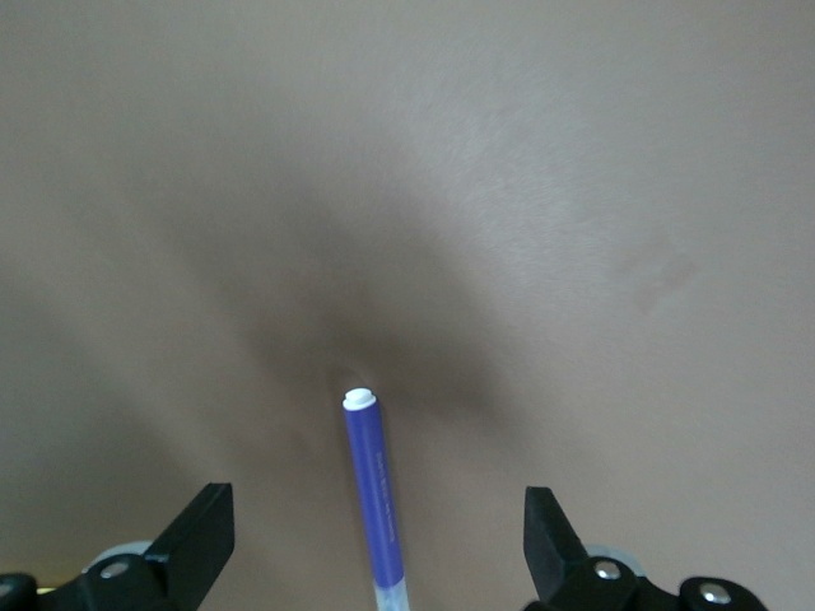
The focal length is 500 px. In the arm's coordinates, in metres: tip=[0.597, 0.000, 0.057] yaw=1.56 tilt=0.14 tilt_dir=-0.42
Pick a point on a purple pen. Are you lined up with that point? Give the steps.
Purple pen: pixel (363, 419)
Spot straight below the gripper: (396, 416)
Error right in the image ≈ -0.015 m
Error up in the image ≈ 0.002 m
Image right, in the arm's axes = (cos(yaw), sin(yaw)) = (cos(1.56), sin(1.56)) = (0.011, 1.000)
Image up, in the arm's axes = (-sin(yaw), cos(yaw)) = (-1.000, 0.011)
Move = error right × image right + error up × image up = -0.015 × (0.011, 1.000) + 0.002 × (-1.000, 0.011) = (-0.002, -0.015) m
Goal = tip + move = (0.597, 0.000) + (-0.002, -0.015) = (0.595, -0.015) m
Distance to move = √((-0.002)² + (-0.015)²) = 0.015 m
Lined up (within 0.02 m)? 0.015 < 0.02, so yes
